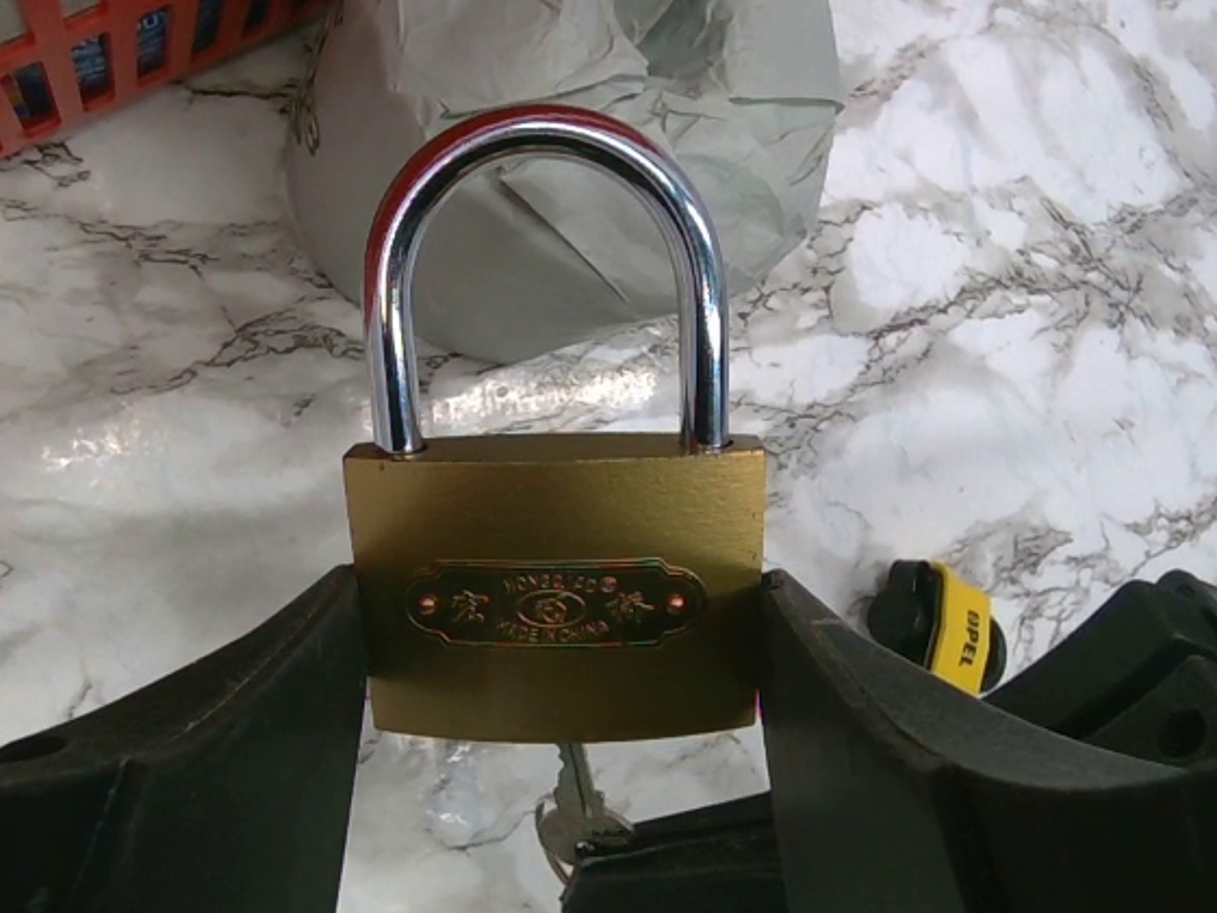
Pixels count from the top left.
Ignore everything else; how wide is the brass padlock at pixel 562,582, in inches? approximately 2.2 inches
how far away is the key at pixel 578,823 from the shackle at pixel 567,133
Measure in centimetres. approximately 12.5 centimetres
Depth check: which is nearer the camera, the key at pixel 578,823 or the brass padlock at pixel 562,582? the brass padlock
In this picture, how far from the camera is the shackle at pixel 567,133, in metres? approximately 0.120 metres
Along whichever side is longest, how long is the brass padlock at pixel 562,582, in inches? approximately 3.9 inches
